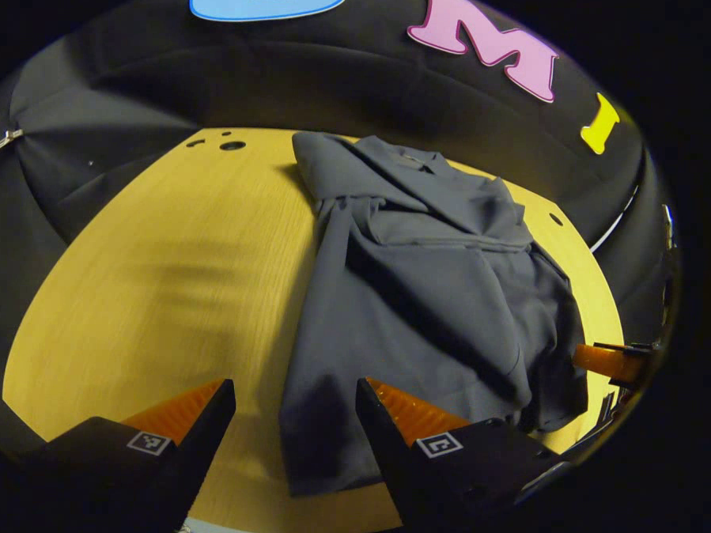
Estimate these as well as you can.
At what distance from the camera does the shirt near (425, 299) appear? 21.7 cm
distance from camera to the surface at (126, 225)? 22.2 cm
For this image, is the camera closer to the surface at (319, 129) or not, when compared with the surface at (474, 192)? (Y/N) N
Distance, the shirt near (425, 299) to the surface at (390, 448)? 15.3 cm
